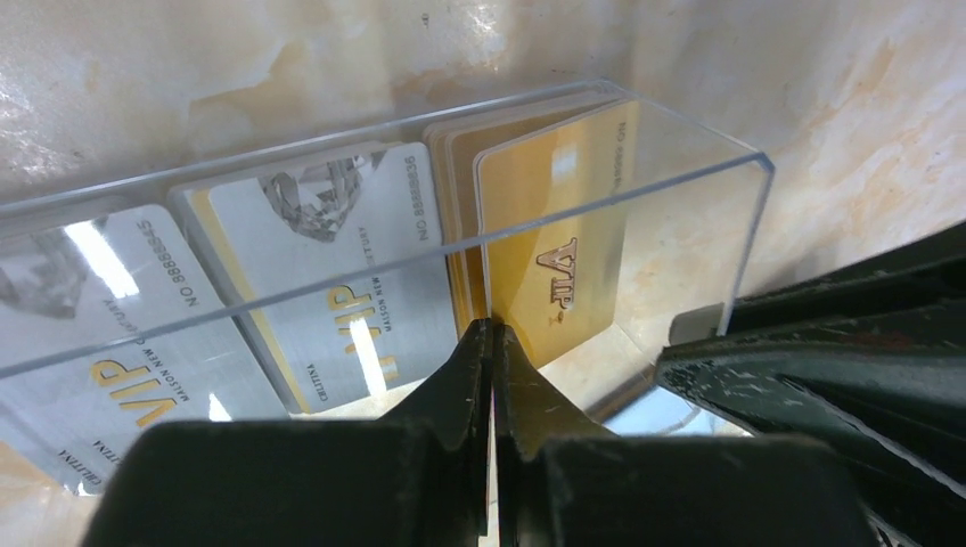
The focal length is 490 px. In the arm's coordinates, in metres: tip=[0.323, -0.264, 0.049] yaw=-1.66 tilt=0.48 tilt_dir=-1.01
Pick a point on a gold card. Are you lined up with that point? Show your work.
Gold card: pixel (562, 168)
Spot straight below the gripper: (478, 316)
Error right in the image ≈ 0.026 m
Error up in the image ≈ 0.046 m
Image right, in the arm's axes = (cos(yaw), sin(yaw)) = (cos(-1.66), sin(-1.66)) = (-0.089, -0.996)
Image up, in the arm's axes = (-sin(yaw), cos(yaw)) = (0.996, -0.089)
Move = error right × image right + error up × image up = 0.026 × (-0.089, -0.996) + 0.046 × (0.996, -0.089) = (0.044, -0.030) m
New position = tip + move = (0.323, -0.264) + (0.044, -0.030) = (0.367, -0.294) m
Distance to move = √(0.044² + (-0.030)²) = 0.053 m
Lined up (within 0.02 m)? 0.053 ≥ 0.02, so no
